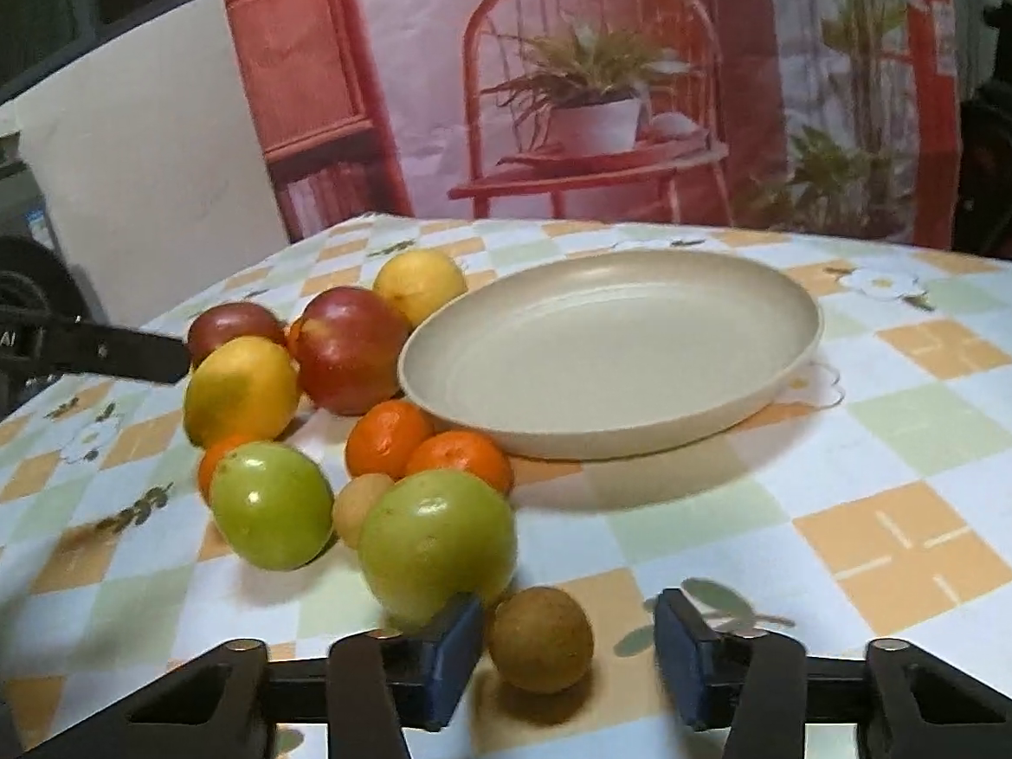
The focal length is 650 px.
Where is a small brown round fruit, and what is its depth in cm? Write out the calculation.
Pixel: (542, 634)
Opposite edges: (540, 587), (540, 693)
Span in pixels = 693 - 587 = 106 px
Real span ≈ 2.7 cm
Distance from the camera = focal length · real span / span in pixels = 650 · 2.7 / 106 = 16.6 cm
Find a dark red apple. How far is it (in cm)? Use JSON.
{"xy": [349, 342], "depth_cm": 28.6}
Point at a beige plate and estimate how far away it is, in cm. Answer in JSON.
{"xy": [628, 353], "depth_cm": 31.2}
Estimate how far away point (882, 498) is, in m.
0.203
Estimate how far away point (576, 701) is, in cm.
16.2
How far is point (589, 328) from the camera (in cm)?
34.1
